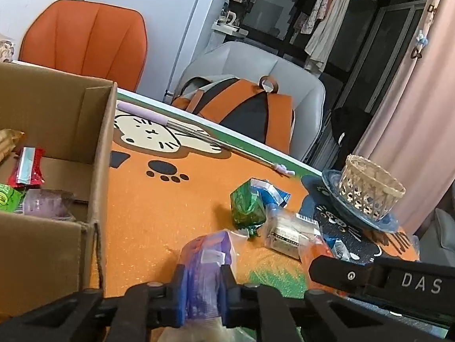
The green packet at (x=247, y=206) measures 0.03 m across.
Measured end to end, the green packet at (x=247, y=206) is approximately 0.06 m.
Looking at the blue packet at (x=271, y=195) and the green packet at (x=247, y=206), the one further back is the blue packet.
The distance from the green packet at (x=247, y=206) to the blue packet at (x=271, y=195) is 0.07 m.
